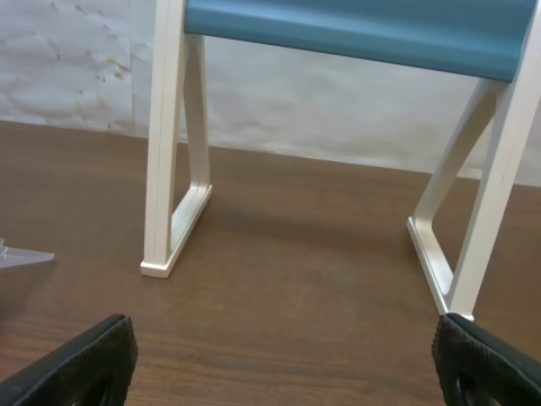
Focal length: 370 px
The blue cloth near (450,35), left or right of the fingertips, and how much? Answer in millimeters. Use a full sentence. Seen from the wrist camera, the blue cloth near (450,35) is offset from the fingertips by 121 millimeters right.
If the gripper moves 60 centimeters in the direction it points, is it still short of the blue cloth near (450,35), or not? no
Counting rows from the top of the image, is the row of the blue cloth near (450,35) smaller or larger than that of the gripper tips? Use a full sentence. The row number is smaller for the blue cloth near (450,35).
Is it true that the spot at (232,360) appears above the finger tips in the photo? No.
